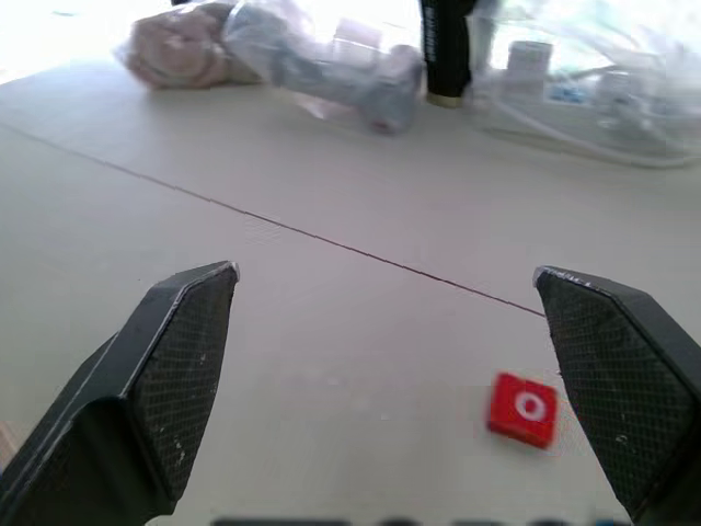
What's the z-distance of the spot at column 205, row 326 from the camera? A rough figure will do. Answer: Close to 8 cm.
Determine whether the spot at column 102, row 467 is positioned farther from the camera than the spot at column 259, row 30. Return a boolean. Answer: False
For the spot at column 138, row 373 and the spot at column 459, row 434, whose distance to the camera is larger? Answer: Farther: the spot at column 459, row 434
